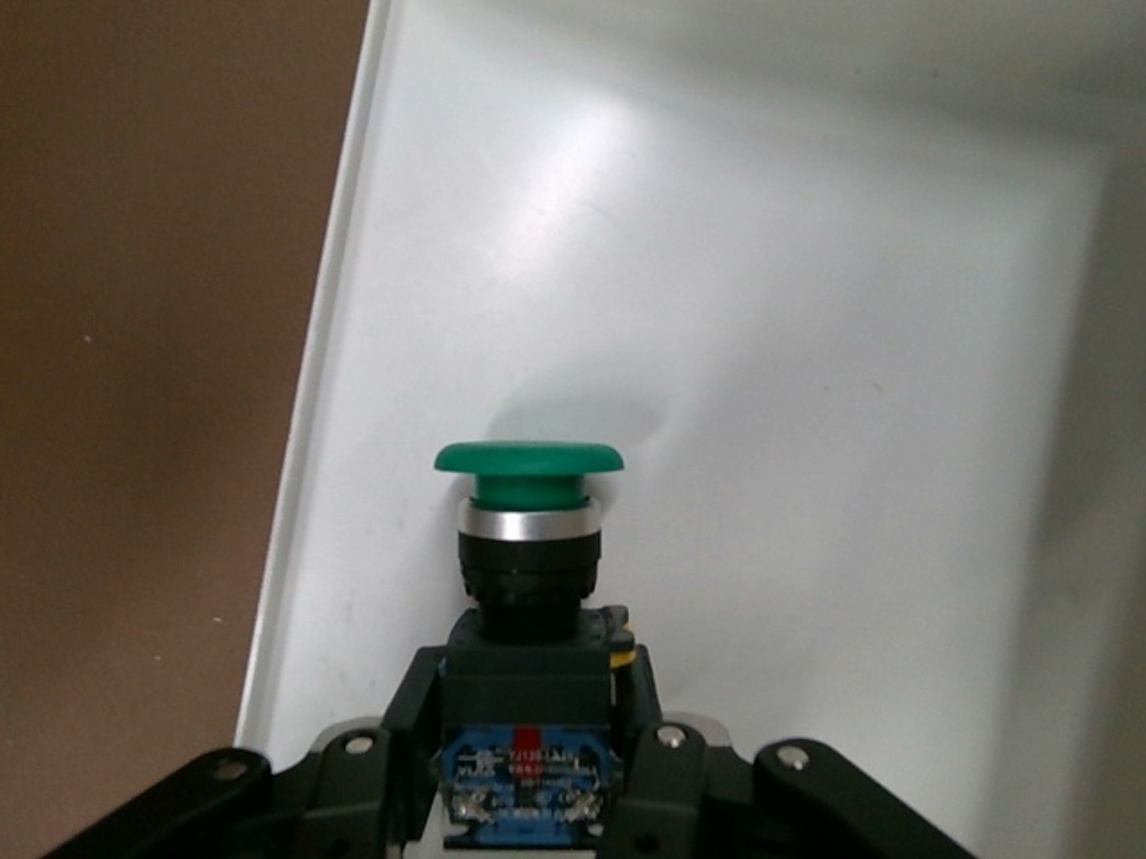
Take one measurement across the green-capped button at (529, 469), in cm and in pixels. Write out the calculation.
True size ≈ 1.3 cm
Edge pixels: (529, 442), (529, 510)
Apparent size = 510 - 442 = 68 px
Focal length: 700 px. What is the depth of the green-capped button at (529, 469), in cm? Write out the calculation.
Distance = focal length * true size / apparent size = 700 * 1.3 / 68 = 13.4 cm
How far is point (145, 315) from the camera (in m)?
0.24
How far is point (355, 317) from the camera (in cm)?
17.5
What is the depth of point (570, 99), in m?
0.17
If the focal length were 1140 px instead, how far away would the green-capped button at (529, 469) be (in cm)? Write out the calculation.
Distance = focal length * true size / apparent size = 1140 * 1.3 / 68 = 21.8 cm
